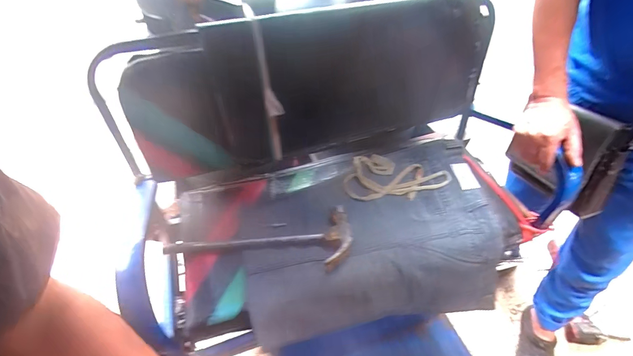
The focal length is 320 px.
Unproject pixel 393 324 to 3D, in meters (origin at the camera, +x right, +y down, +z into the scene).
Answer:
(0.196, 0.375, 0.819)

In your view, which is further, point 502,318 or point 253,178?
point 502,318

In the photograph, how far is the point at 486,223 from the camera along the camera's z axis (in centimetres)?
64.3

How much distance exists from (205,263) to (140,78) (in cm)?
33.6

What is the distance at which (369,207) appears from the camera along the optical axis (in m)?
0.682

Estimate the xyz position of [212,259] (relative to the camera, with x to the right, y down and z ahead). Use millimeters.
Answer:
(-192, 150, 597)

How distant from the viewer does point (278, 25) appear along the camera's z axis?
0.523m

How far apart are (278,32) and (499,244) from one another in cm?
57.3

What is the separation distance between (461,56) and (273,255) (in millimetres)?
542

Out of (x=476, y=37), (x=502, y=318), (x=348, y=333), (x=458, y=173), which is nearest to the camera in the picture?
(x=476, y=37)

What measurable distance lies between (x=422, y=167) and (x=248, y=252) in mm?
420

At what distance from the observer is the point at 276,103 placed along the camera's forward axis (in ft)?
1.797

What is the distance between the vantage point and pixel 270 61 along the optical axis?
0.563 meters

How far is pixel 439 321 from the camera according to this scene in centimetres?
84.9

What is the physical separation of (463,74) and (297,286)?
0.538 m

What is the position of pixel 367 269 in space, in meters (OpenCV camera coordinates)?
(0.092, 0.167, 0.584)

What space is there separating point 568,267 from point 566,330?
32.8cm

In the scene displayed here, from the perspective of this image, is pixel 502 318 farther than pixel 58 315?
Yes

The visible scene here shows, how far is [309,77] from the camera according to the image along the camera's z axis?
0.624 metres

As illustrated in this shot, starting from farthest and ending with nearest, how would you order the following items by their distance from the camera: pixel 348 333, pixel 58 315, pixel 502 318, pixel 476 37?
1. pixel 502 318
2. pixel 348 333
3. pixel 476 37
4. pixel 58 315

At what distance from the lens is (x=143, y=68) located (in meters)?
0.518

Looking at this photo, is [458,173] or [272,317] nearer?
[272,317]

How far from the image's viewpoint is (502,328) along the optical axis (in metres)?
1.125
